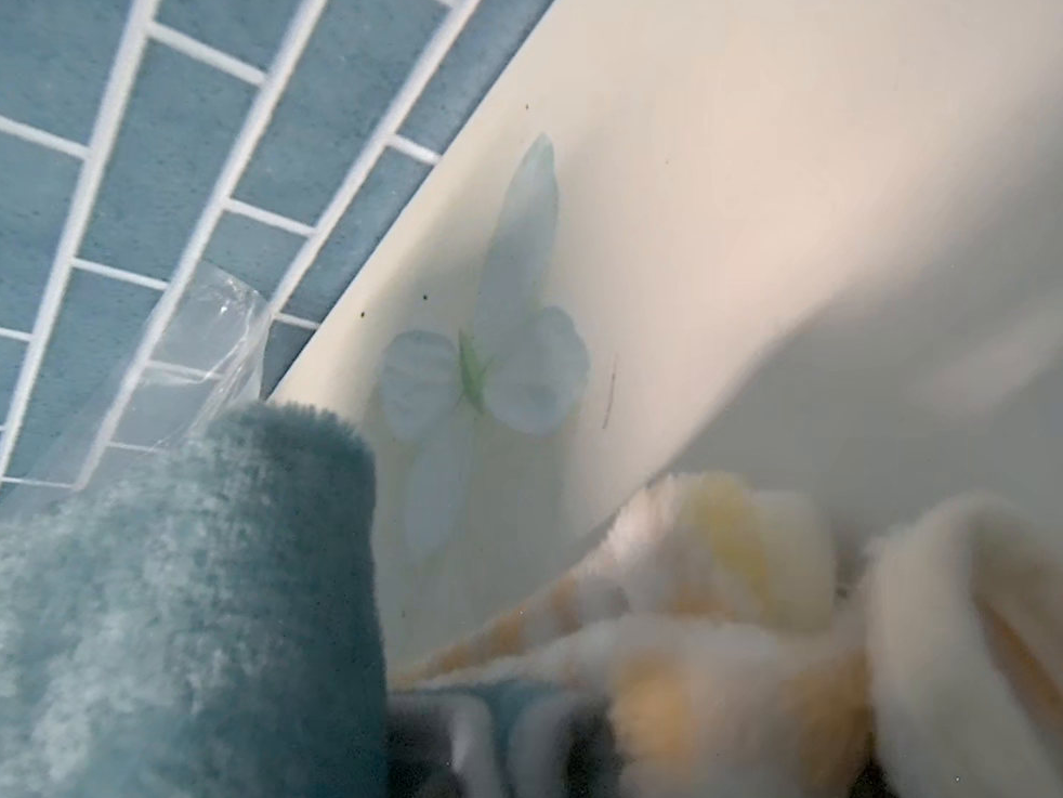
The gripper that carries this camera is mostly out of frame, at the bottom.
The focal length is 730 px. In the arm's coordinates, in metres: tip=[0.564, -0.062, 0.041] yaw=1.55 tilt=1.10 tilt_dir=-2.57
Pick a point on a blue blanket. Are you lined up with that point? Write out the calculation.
Blue blanket: at (146, 666)
Where the gripper would land if lowered vertically: (632, 795)
Gap right in the picture ≈ -0.054 m
Gap up in the picture ≈ 0.014 m
Picture right, in the arm's axes = (cos(yaw), sin(yaw)) = (cos(1.55), sin(1.55)) = (0.021, 1.000)
Picture up, in the arm's axes = (-sin(yaw), cos(yaw)) = (-1.000, 0.021)
Move = gap right · picture right + gap up · picture up = -0.054 · (0.021, 1.000) + 0.014 · (-1.000, 0.021) = (-0.015, -0.054) m
New position = tip + move = (0.564, -0.062) + (-0.015, -0.054) = (0.549, -0.116) m
Distance to move = √((-0.015)² + (-0.054)²) = 0.056 m
Lined up (within 0.02 m)? 0.056 ≥ 0.02, so no
